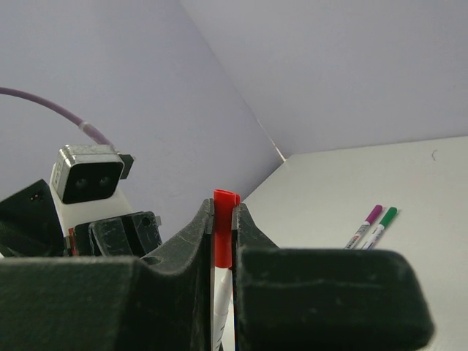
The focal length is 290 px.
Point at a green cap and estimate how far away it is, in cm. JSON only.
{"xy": [392, 211], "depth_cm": 46.9}
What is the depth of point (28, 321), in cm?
3.0
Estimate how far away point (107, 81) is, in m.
0.758
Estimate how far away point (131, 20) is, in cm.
78.7
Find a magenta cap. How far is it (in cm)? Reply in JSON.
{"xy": [371, 219], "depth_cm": 48.6}
